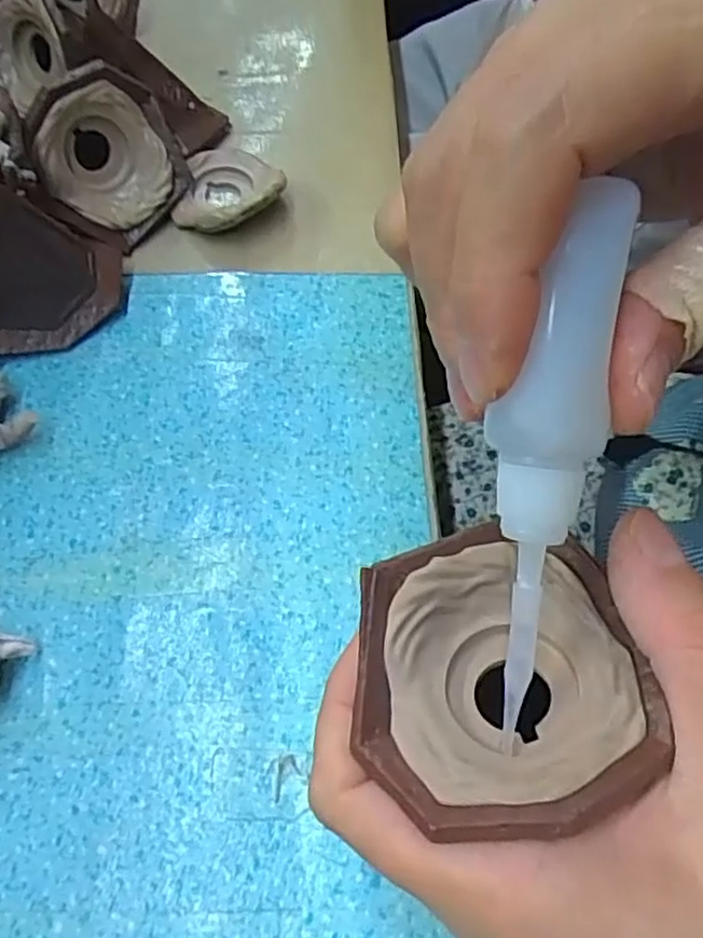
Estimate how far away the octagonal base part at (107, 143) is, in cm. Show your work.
Edges: (44, 89), (168, 212)
Actual span ≈ 7.2 cm
Apparent span = √((168 − 44)² + (212 − 89)²) = 175 px
Focal length ≈ 710 px
Distance = focal length × actual span ÷ apparent span = 710 × 7.2 ÷ 175 = 29.2 cm
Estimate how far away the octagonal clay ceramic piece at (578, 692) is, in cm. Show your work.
Edges: (352, 710), (670, 712)
Actual span ≈ 6.7 cm
Apparent span = √((670 − 352)² + (712 − 710)²) = 318 px
Distance = focal length × actual span ÷ apparent span = 710 × 6.7 ÷ 318 = 15.0 cm
